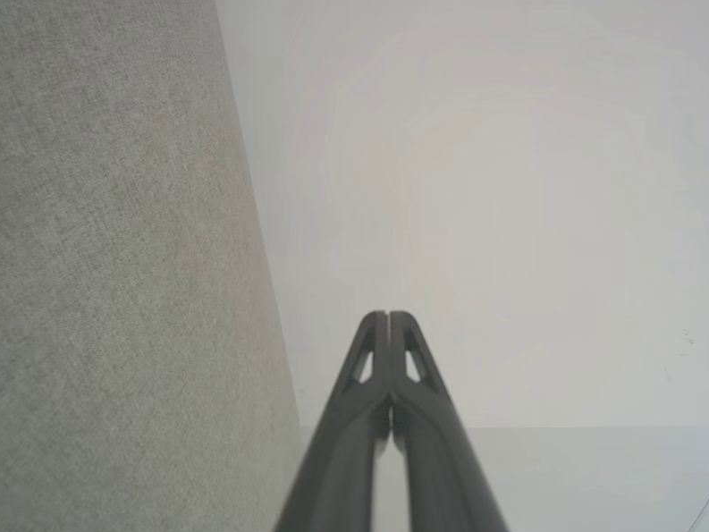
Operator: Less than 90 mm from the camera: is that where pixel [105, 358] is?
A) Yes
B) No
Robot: B
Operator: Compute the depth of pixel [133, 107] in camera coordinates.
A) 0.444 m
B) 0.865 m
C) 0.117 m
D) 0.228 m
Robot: D
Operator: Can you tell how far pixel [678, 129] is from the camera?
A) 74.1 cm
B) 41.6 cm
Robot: B
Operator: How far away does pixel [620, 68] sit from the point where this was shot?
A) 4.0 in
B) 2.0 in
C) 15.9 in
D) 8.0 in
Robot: C
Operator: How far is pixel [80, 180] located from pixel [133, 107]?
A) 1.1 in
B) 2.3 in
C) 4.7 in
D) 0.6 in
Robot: B
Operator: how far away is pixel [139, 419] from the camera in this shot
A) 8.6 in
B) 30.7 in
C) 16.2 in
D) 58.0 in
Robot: A
